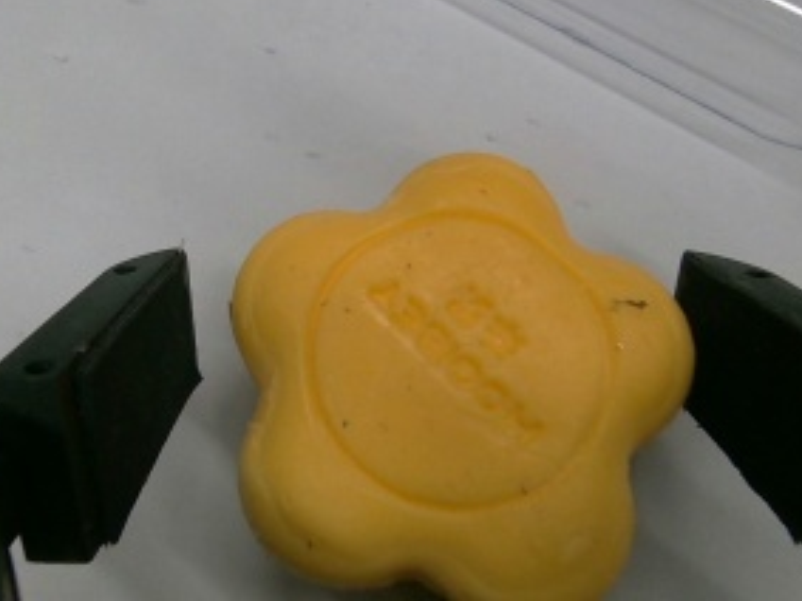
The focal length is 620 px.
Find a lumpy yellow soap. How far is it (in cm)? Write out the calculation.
Pixel: (466, 350)
Edges: (253, 377), (690, 377)
Apparent size = 690 - 253 = 437 px
True size ~ 5.8 cm
Distance = focal length * true size / apparent size = 620 * 5.8 / 437 = 8.2 cm
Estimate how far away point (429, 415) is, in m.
0.073
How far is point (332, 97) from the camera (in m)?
0.135
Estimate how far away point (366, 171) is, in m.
0.128
